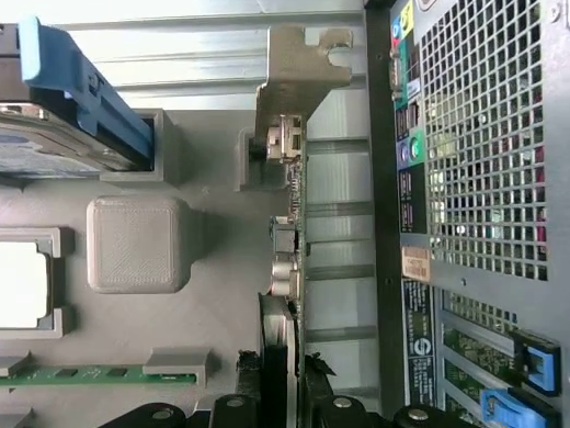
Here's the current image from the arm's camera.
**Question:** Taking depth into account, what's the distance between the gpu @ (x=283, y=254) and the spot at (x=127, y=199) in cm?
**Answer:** 5.6 cm

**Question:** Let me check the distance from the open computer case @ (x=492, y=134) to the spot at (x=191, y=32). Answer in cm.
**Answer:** 19.2 cm

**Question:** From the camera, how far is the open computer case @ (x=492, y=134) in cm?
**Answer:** 16.7 cm

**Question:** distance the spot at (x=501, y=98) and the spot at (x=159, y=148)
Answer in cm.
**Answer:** 15.7 cm

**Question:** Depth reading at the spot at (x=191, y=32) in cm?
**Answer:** 27.3 cm

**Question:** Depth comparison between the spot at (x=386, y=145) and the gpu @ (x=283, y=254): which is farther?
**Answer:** The spot at (x=386, y=145)

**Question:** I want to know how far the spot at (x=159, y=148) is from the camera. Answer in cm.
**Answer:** 22.5 cm

